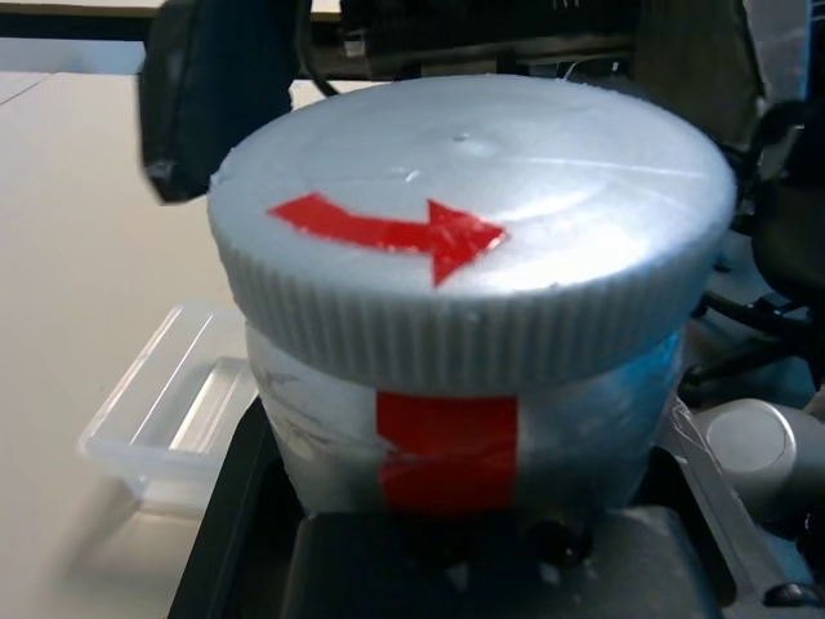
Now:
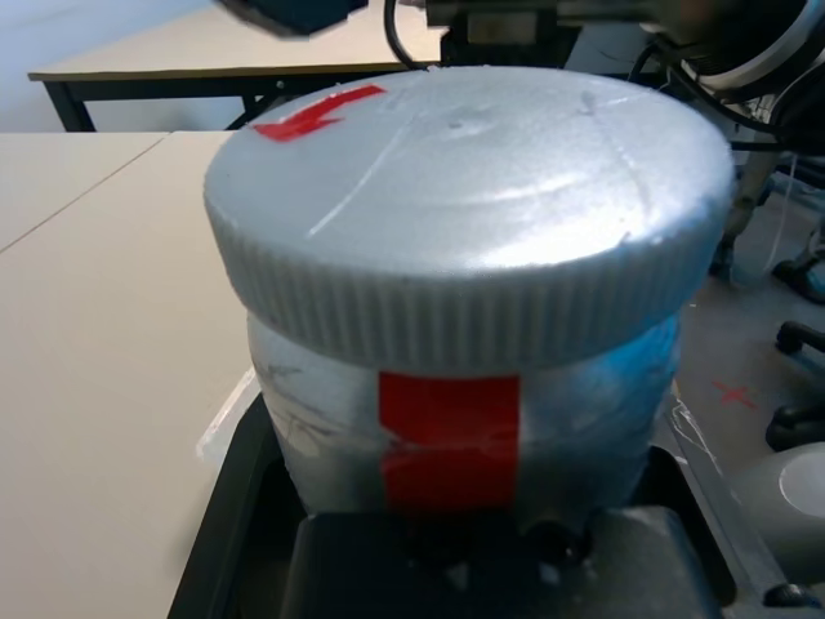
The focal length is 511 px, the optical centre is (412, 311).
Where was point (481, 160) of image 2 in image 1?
moved
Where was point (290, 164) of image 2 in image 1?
moved
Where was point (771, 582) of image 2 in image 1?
on the gripper
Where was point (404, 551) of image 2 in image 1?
on the gripper
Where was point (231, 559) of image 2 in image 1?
on the gripper
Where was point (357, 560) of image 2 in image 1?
on the gripper
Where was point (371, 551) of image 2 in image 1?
on the gripper
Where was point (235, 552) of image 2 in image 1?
on the gripper
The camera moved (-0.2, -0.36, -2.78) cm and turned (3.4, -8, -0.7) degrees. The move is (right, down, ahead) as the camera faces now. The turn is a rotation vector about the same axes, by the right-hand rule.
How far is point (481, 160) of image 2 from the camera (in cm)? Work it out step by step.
Match in image 1: it moved, so can't triangulate
Depth by eye ≈ 6.2 cm
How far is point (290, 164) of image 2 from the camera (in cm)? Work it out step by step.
Match in image 1: it moved, so can't triangulate
Depth by eye ≈ 6.4 cm
